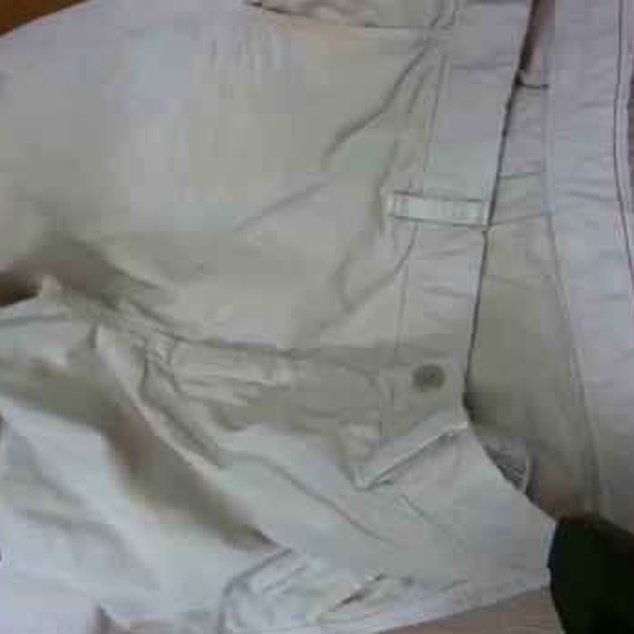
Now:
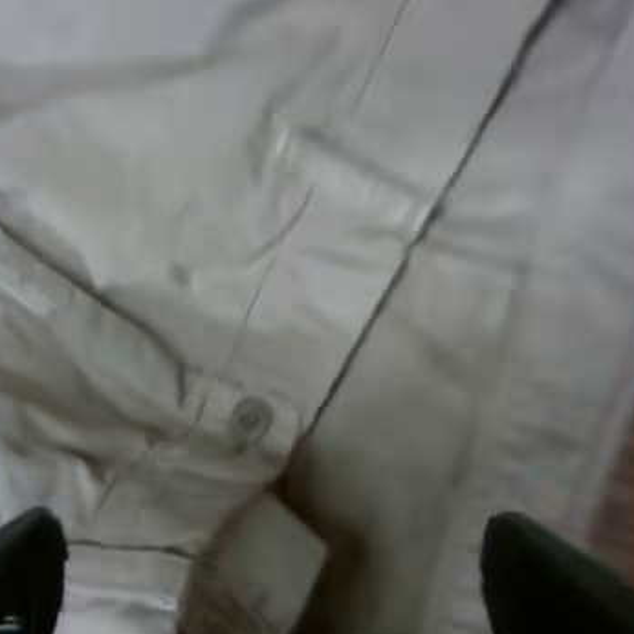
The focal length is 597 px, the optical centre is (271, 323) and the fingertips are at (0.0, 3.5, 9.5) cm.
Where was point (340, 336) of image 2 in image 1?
[465, 297]
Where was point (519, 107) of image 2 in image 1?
[515, 138]
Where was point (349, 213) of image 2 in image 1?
[442, 226]
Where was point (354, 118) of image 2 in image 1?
[426, 177]
